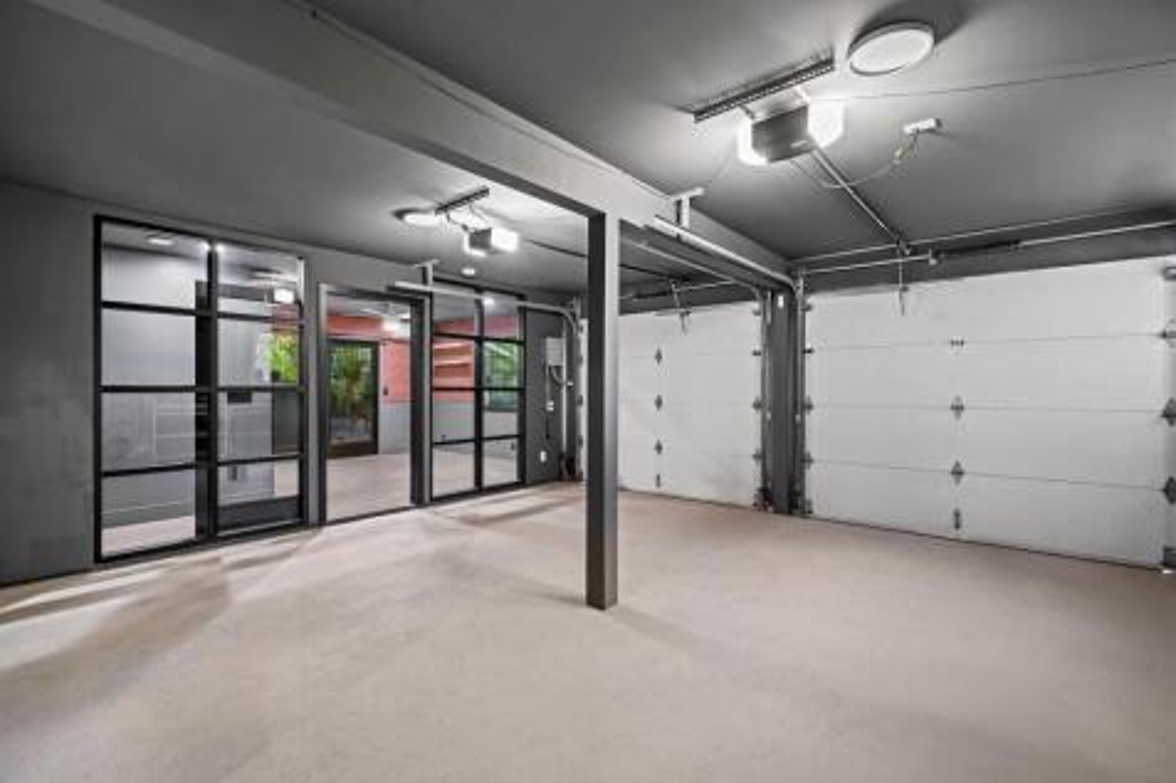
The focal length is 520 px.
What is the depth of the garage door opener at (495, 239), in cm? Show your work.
Opposite edges: (464, 242), (519, 238)
Actual size ≈ 39.6 cm
Size in pixels = √((519 - 464)² + (242 - 238)²) = 55 px
Depth = focal length · actual size / size in pixels = 520 · 39.6 / 55 = 374.4 cm
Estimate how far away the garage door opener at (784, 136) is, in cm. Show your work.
Opposite edges: (736, 148), (844, 118)
Actual size ≈ 50.2 cm
Size in pixels = √((844 - 736)² + (148 - 118)²) = 112 px
Depth = focal length · actual size / size in pixels = 520 · 50.2 / 112 = 233.1 cm
